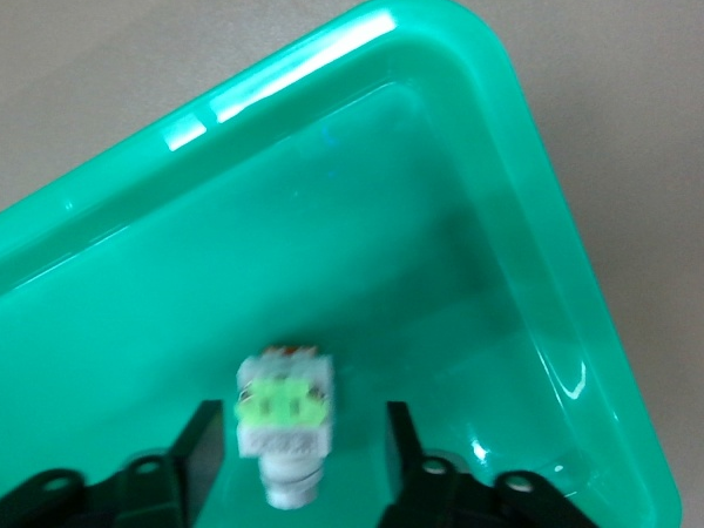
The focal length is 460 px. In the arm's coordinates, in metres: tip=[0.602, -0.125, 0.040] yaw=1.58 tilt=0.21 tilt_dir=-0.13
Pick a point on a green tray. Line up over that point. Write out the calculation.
Green tray: at (356, 200)
Spot straight below the gripper: (308, 386)
Offset right in the image: about 0.020 m
Offset up in the image: about 0.073 m
Image right, in the arm's axes = (cos(yaw), sin(yaw)) = (cos(1.58), sin(1.58)) = (-0.009, 1.000)
Image up, in the arm's axes = (-sin(yaw), cos(yaw)) = (-1.000, -0.009)
Move = offset right * image right + offset up * image up = 0.020 * (-0.009, 1.000) + 0.073 * (-1.000, -0.009) = (-0.073, 0.019) m
New position = tip + move = (0.602, -0.125) + (-0.073, 0.019) = (0.529, -0.106) m
Distance to move = sqrt((-0.073)^2 + 0.019^2) = 0.075 m
Lined up to begin with (within 0.02 m)? 0.075 >= 0.02, so no
